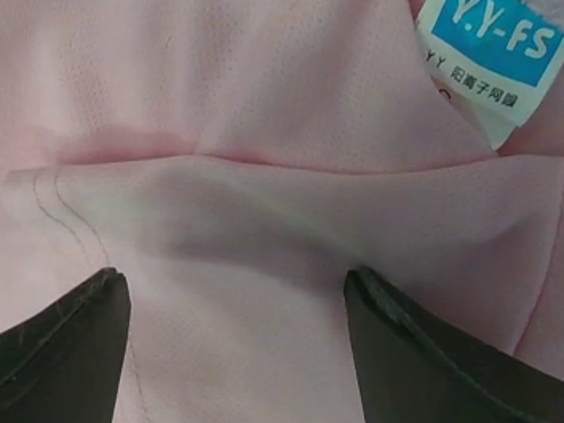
In camera coordinates, the spot at (15, 133) has a depth of 15.9 cm.
Measured from the camera, the blue label at (496, 45) is 11.4 cm away.
When the spot at (510, 171) and the spot at (35, 409) are compared by camera distance, the farther is the spot at (510, 171).
In the depth comparison of the spot at (47, 245) and the spot at (457, 233), the closer one is the spot at (457, 233).
From where the picture was taken, the pink cloth at (181, 18) is about 13.1 cm away.
The spot at (365, 122) has a depth from the camera of 12.8 cm.
